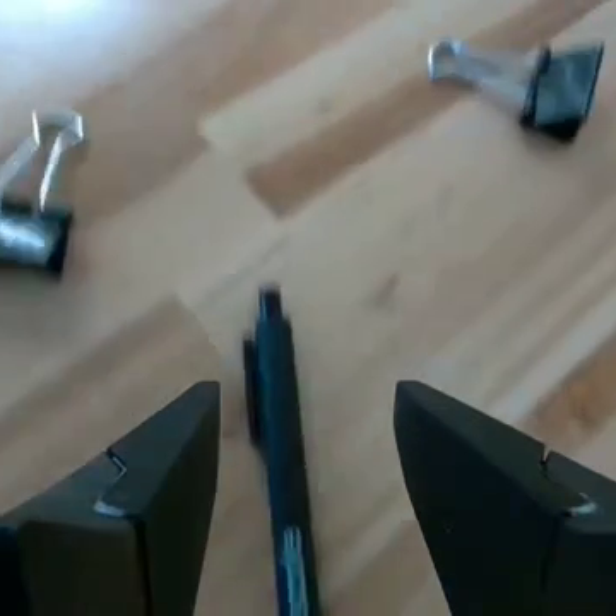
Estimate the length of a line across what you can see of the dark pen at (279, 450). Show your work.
Actual span ≈ 1.2 cm
Edges: (261, 453), (303, 448)
Apparent span = √((303 − 261)² + (453 − 448)²) = 42 px
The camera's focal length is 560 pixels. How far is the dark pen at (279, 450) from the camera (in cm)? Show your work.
Depth = focal length × actual span ÷ apparent span = 560 × 1.2 ÷ 42 = 16.0 cm
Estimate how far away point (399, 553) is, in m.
0.152
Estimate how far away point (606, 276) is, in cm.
18.7
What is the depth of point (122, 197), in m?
0.180
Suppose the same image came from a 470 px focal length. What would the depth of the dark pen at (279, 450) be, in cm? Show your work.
Depth = focal length × actual span ÷ apparent span = 470 × 1.2 ÷ 42 = 13.4 cm
